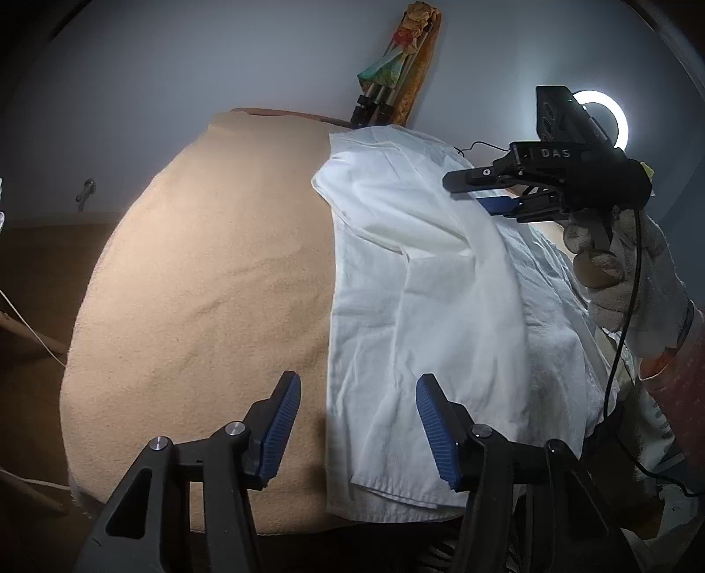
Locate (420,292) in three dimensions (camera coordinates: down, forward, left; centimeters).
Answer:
(-0.9, 19.3, -4.9)

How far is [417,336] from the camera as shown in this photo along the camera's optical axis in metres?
0.171

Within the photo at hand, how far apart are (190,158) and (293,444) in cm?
29.8

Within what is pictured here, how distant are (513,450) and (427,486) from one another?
7.7 centimetres

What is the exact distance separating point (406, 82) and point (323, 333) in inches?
21.98

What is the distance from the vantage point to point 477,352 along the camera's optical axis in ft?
0.534

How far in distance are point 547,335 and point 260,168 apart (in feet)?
1.143

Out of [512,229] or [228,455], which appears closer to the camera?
[228,455]

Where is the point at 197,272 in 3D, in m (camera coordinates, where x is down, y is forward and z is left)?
(-0.021, 0.153, 0.101)

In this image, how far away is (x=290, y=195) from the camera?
23.5 centimetres

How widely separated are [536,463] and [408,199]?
0.218m

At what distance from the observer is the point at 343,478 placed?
110 mm

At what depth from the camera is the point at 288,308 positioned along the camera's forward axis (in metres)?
0.161

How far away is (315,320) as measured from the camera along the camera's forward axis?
0.161 metres

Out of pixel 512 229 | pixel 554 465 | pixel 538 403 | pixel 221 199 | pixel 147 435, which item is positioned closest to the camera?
pixel 554 465

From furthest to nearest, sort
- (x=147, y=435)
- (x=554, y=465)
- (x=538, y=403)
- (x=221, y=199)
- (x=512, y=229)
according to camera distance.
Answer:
1. (x=512, y=229)
2. (x=221, y=199)
3. (x=538, y=403)
4. (x=147, y=435)
5. (x=554, y=465)

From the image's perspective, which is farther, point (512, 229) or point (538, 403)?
point (512, 229)

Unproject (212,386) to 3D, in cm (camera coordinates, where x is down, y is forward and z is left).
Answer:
(4.2, 12.0, 7.2)

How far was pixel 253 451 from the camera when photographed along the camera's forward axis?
0.068 meters

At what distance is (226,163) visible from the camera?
24.0 cm

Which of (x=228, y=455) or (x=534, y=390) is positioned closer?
(x=228, y=455)

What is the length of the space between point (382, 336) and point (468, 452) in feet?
0.330

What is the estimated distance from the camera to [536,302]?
0.859ft
